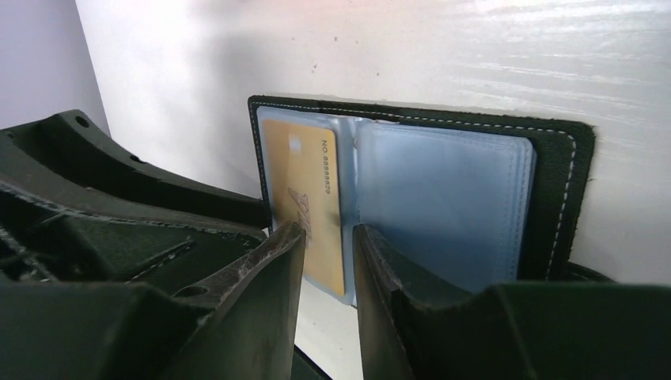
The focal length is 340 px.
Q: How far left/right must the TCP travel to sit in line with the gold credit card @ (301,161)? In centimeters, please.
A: I'd say 1.3 cm left.
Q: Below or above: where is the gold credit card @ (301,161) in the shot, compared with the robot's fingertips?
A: In the shot, the gold credit card @ (301,161) is above the robot's fingertips.
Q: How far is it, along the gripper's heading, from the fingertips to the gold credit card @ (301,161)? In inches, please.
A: Approximately 1.3 in.
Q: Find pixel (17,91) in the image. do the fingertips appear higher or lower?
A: In the image, the fingertips appear lower than pixel (17,91).
